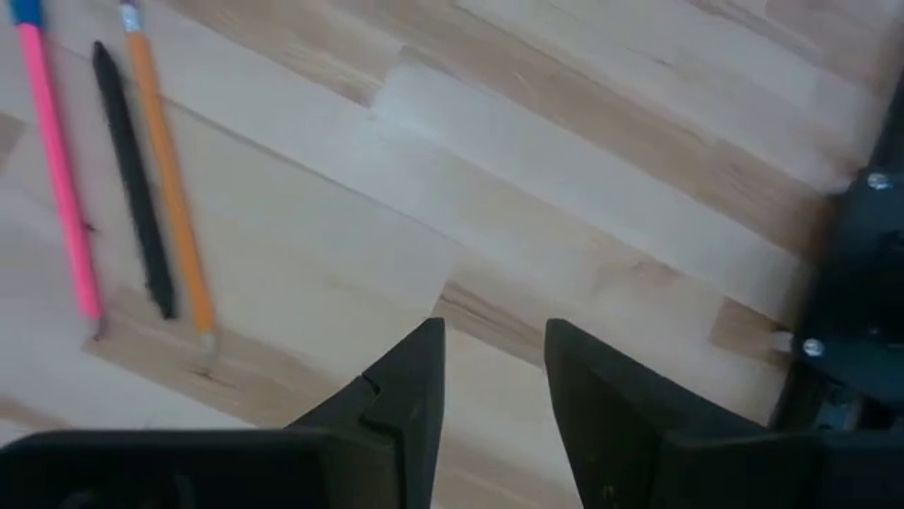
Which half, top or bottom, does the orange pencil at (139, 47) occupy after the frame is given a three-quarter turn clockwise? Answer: bottom
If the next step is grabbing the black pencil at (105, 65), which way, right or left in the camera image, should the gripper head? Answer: left
